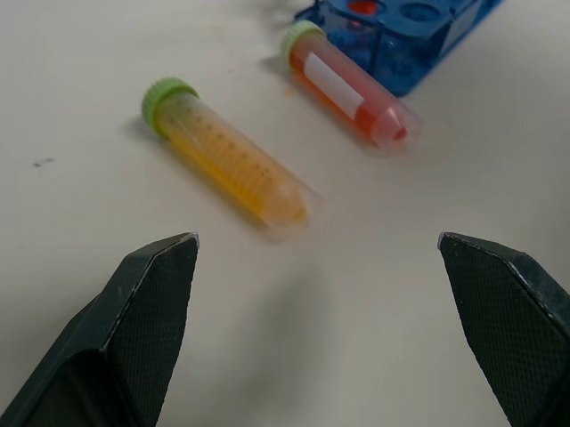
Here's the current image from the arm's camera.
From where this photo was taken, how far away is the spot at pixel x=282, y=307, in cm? approximately 14.1 cm
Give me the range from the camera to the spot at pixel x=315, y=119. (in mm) approximately 214 mm
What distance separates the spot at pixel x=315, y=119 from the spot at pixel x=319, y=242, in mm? approximately 88 mm
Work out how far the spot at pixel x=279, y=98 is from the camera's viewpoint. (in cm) approximately 22.5 cm
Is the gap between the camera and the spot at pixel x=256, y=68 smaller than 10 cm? no
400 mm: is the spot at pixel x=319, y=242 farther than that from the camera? no
